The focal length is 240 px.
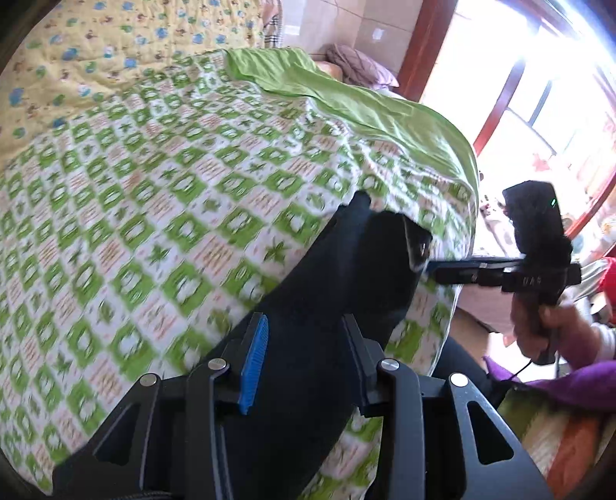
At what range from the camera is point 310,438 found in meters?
0.142

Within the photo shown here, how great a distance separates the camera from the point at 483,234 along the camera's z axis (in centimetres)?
100.1

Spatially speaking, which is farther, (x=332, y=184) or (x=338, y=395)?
(x=332, y=184)

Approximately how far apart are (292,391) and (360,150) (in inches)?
14.30

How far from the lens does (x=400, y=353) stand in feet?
0.643

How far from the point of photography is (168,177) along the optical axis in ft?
0.900

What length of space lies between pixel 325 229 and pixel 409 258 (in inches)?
3.53

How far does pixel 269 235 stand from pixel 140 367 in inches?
7.13

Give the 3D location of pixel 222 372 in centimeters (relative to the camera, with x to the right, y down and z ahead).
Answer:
(-2.6, 3.8, 6.9)

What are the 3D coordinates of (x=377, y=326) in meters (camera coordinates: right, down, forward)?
(0.064, 0.059, 0.193)

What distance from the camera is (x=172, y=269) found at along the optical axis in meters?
0.209

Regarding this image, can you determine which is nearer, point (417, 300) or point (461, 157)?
point (417, 300)

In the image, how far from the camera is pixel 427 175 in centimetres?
35.4

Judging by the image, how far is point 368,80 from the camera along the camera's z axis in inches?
46.53

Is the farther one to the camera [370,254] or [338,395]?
[370,254]

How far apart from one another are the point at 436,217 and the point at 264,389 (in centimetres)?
30.7

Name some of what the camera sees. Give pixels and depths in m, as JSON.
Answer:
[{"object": "dark pants", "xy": [339, 292], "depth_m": 0.205}, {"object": "plain green cloth", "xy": [347, 100], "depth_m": 0.490}]

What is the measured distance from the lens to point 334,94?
0.500 m
